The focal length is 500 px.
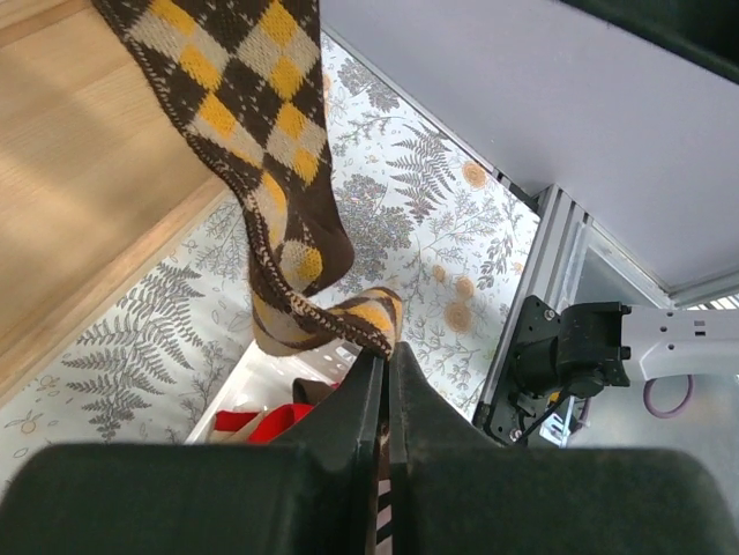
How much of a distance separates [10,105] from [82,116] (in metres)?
0.052

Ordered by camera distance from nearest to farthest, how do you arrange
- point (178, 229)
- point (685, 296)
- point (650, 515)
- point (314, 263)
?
point (650, 515) → point (314, 263) → point (178, 229) → point (685, 296)

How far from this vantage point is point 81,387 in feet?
1.285

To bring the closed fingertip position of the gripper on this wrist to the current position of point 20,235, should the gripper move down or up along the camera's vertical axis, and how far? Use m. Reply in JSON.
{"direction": "up", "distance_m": 0.054}

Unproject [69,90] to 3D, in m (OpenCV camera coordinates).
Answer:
(-0.271, -0.169, 0.462)

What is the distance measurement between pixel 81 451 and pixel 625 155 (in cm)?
77.0

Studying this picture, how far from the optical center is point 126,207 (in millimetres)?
450

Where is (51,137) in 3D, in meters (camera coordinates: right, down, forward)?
(-0.274, -0.121, 0.441)

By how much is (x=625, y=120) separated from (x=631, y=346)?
0.343 m

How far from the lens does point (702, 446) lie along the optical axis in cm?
72.2

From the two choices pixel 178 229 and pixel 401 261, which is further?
pixel 401 261

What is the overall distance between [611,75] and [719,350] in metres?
0.369

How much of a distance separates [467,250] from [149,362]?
388 mm

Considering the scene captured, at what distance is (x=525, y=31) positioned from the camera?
61.1cm

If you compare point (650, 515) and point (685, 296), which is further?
point (685, 296)

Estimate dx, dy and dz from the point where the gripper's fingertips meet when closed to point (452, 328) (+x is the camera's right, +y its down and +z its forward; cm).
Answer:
(9.1, 4.0, 42.8)

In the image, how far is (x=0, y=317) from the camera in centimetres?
38.0

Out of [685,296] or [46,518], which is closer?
[46,518]

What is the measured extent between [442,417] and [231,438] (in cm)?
36.1

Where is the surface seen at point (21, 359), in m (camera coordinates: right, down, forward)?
(-0.252, 0.059, 0.369)

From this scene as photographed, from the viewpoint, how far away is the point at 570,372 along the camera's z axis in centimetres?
49.9

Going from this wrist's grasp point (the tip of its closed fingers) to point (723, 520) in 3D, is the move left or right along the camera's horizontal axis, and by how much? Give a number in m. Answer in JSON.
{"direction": "right", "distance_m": 0.017}

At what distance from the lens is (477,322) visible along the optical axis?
0.598m

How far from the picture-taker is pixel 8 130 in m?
0.428

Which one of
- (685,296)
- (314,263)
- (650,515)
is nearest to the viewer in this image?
(650,515)

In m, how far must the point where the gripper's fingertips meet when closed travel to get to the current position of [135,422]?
0.329

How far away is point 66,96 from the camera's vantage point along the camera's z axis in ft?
1.506
